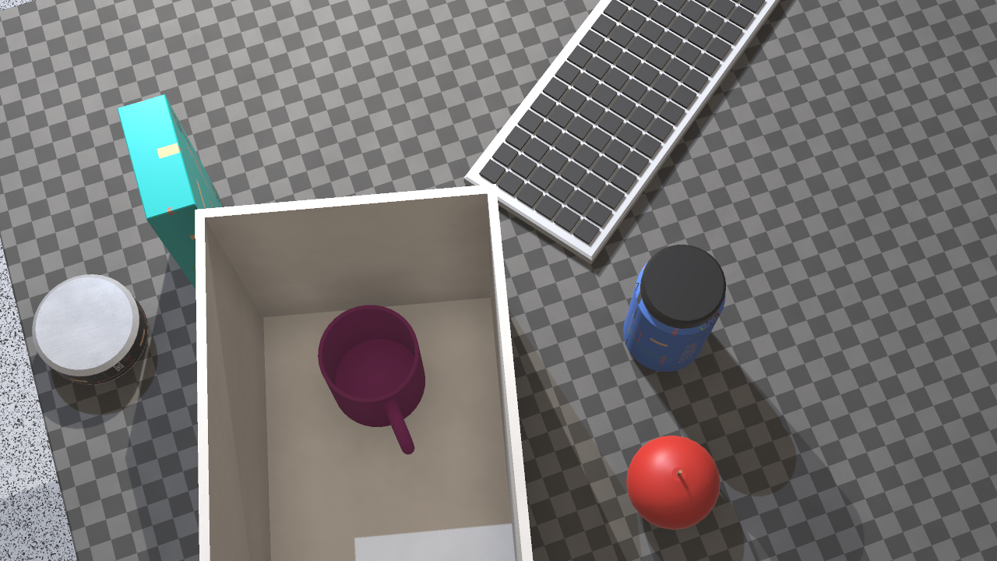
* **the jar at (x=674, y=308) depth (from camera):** 91.2 centimetres
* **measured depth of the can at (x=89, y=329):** 100.6 centimetres
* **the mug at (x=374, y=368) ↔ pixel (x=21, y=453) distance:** 104.9 centimetres
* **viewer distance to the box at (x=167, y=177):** 88.6 centimetres
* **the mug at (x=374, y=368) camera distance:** 102.4 centimetres
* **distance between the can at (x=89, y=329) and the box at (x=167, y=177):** 18.9 centimetres
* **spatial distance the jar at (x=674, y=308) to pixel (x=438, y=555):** 26.6 centimetres
